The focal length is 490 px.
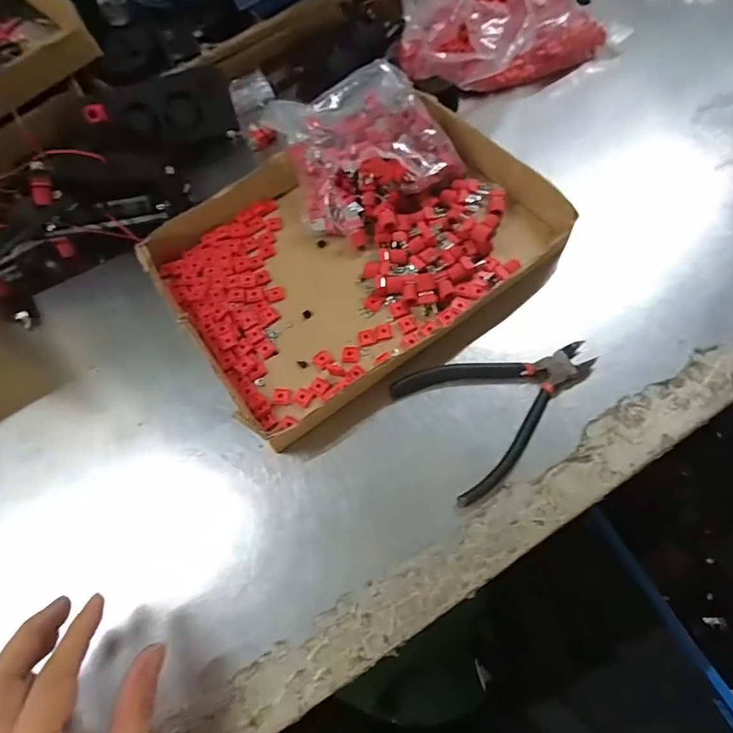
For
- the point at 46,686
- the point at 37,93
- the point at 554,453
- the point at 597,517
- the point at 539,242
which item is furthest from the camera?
the point at 597,517

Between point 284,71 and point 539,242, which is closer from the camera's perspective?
point 539,242

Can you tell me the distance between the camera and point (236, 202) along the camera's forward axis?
1.503 ft

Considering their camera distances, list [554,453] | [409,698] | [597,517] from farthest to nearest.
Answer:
1. [597,517]
2. [409,698]
3. [554,453]

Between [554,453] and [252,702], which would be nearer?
[252,702]

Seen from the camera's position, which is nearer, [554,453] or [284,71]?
[554,453]

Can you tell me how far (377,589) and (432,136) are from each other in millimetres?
372

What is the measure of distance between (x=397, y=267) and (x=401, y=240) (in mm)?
29

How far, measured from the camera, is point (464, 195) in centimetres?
43.3

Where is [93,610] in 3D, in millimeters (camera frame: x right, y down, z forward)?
(-153, 136, 274)

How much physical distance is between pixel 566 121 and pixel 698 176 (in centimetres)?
14.8

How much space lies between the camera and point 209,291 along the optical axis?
1.397 feet

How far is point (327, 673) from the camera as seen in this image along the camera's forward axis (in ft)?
0.985

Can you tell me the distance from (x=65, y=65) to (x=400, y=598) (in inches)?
22.16

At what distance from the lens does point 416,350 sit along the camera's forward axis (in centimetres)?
37.2

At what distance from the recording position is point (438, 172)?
1.409 ft

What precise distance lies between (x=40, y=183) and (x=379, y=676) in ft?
1.910

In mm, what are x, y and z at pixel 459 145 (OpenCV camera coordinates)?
(87, -208, 459)

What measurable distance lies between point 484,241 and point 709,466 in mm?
715

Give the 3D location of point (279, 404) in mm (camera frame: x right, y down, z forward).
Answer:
(-67, 29, 375)

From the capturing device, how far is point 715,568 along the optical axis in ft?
2.558

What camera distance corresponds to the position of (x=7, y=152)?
496 mm

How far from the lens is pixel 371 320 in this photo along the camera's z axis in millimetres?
404
